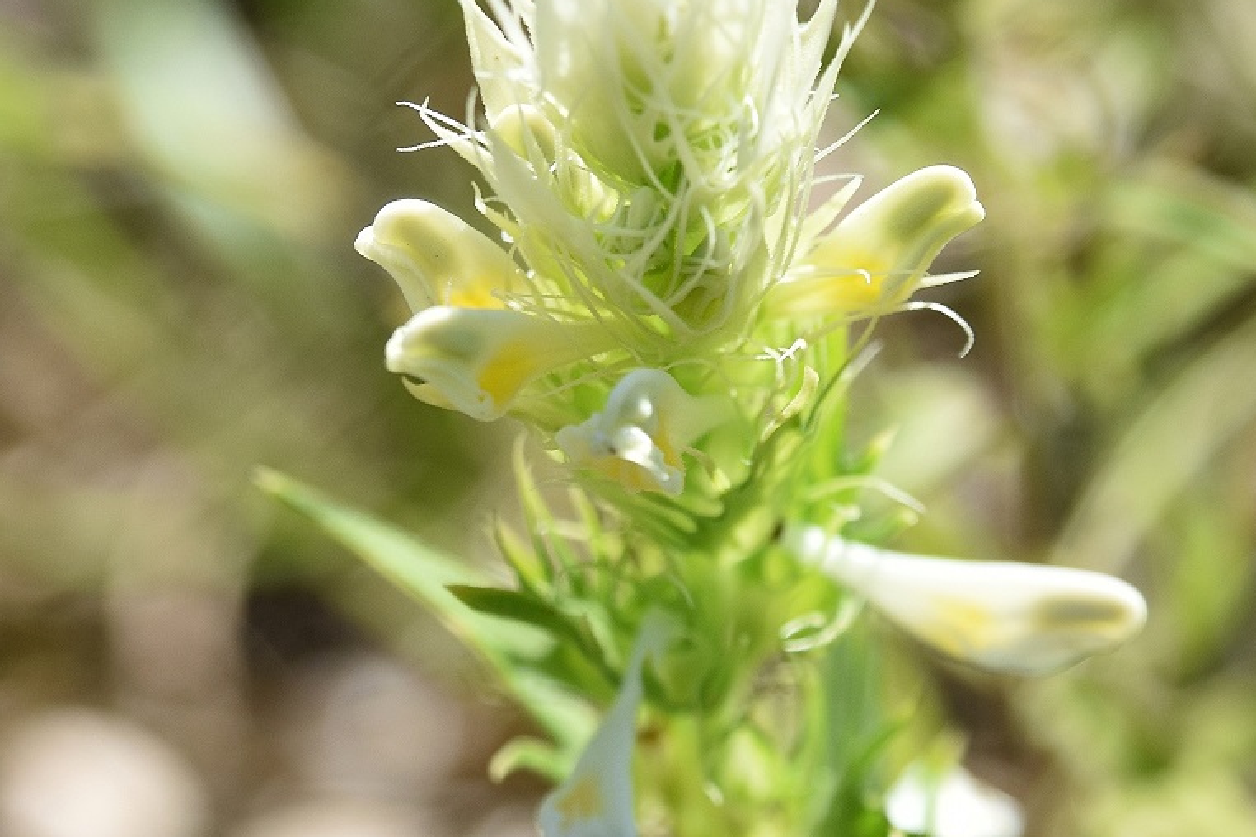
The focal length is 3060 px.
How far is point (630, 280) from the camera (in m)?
0.168
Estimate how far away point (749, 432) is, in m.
0.180
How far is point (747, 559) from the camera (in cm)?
18.4
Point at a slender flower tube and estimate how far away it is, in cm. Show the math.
Location: (984, 605)
Endpoints: (792, 551), (1134, 633)
Apparent span = √((1134 - 792)² + (633 - 551)²) = 352 px
Real span ≈ 2.2 cm
Depth = focal length × real span / apparent span = 3060 × 2.2 / 352 = 19.1 cm
